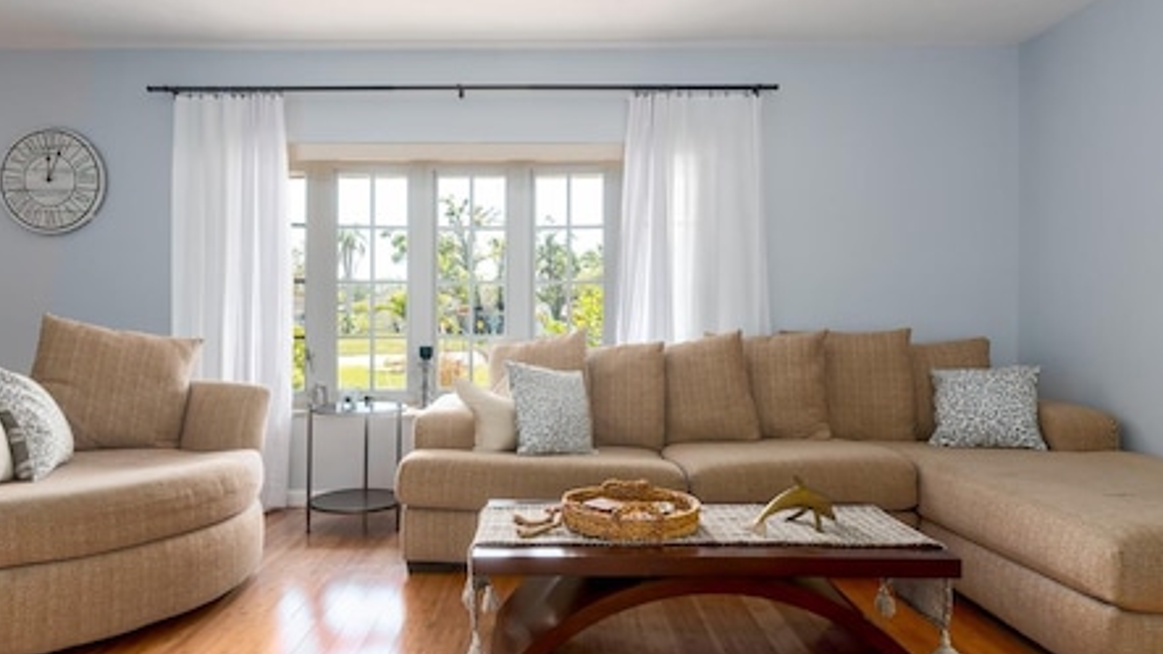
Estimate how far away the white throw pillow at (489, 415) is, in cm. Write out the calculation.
Edges: (466, 378), (492, 453)
True span ≈ 33.9 cm
Span in pixels = sqrt((492 - 466)^2 + (453 - 378)^2) = 79 px
Focal length ≈ 860 px
Distance from the camera = focal length * true span / span in pixels = 860 * 33.9 / 79 = 369.0 cm
